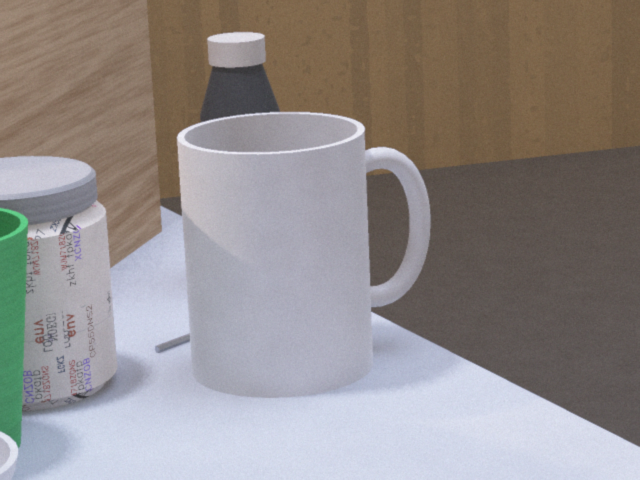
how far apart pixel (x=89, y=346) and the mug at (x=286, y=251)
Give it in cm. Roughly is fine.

10 centimeters

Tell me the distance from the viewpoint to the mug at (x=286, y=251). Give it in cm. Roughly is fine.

89 centimeters

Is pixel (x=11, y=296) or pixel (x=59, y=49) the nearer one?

pixel (x=11, y=296)

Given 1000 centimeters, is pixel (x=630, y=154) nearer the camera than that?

yes

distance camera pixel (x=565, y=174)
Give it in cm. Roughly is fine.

483 centimeters

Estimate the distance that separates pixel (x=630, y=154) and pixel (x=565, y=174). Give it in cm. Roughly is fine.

25 centimeters

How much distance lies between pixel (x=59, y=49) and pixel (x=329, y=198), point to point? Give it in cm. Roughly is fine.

22 centimeters

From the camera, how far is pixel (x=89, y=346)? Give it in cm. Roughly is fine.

91 centimeters

